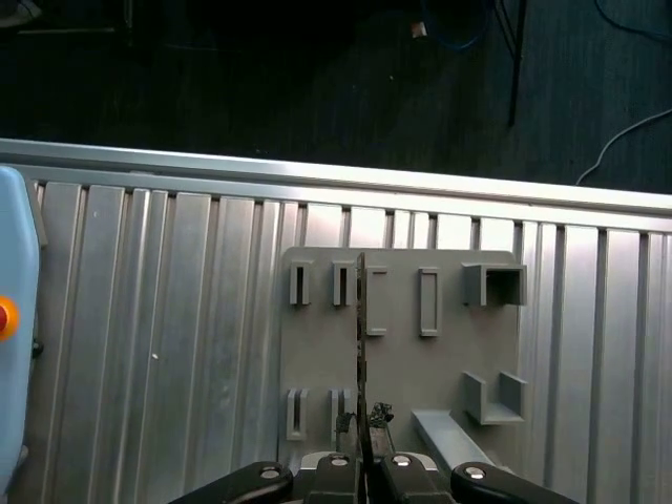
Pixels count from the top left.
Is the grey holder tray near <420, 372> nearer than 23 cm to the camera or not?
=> No.
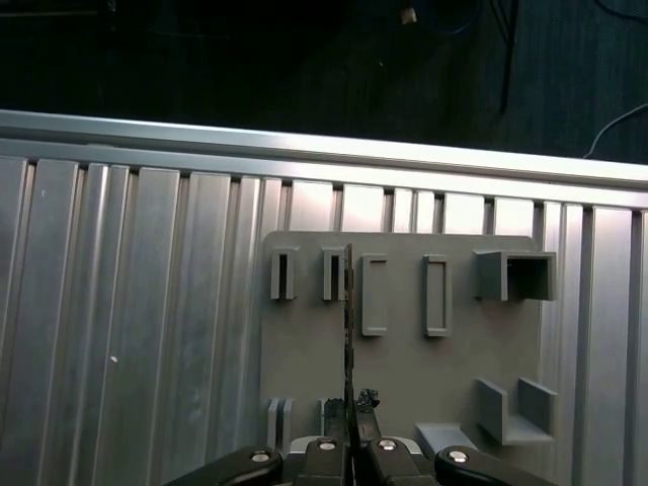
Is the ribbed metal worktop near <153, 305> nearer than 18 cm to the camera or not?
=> No.
